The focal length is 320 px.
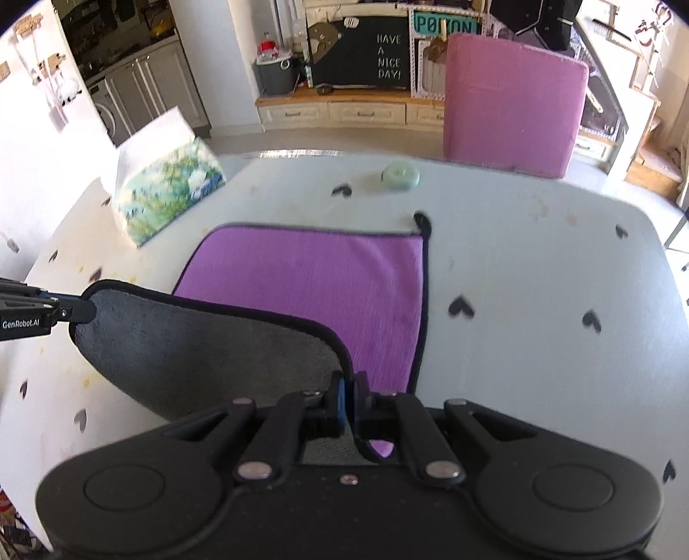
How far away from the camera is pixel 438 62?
4.364 ft

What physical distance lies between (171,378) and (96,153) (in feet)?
4.126

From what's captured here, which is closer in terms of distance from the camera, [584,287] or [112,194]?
[584,287]

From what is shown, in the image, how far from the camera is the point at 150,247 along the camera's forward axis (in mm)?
401

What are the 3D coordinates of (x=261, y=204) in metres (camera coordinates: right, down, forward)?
(-0.124, -0.129, 0.417)

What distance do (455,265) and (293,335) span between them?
240mm

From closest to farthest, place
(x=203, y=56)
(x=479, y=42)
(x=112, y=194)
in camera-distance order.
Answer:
(x=112, y=194), (x=479, y=42), (x=203, y=56)

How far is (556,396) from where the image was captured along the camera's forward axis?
0.246 metres

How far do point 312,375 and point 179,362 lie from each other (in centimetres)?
9.0

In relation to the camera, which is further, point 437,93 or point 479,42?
point 437,93

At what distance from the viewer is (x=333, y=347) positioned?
0.459ft

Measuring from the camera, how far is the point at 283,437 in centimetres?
6.8

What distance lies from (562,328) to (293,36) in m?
2.433

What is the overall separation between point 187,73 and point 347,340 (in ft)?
7.720

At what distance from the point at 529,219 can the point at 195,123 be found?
2498mm

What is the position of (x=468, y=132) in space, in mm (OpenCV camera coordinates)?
(605, -858, 1421)

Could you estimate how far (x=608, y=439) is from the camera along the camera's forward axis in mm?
212

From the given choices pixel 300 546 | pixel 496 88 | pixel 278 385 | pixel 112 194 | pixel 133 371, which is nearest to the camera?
pixel 300 546

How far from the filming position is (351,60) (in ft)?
4.968

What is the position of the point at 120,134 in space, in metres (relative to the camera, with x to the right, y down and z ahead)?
(-2.106, -1.502, 2.066)

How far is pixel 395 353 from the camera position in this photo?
284 mm

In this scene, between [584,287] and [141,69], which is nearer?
[584,287]

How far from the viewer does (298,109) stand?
178.5cm
